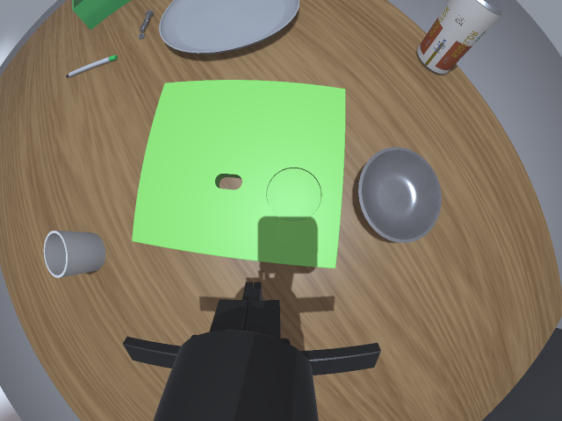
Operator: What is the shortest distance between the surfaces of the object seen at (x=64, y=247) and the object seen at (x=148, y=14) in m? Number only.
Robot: 0.30
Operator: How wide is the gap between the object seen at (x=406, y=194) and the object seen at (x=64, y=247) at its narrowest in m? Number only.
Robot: 0.27
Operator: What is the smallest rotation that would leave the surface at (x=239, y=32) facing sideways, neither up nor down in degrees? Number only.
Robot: 90
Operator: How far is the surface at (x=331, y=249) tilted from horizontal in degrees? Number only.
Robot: 0
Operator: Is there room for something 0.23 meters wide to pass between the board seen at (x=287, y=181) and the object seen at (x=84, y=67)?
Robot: no
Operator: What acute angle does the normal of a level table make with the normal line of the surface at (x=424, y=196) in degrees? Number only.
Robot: 49
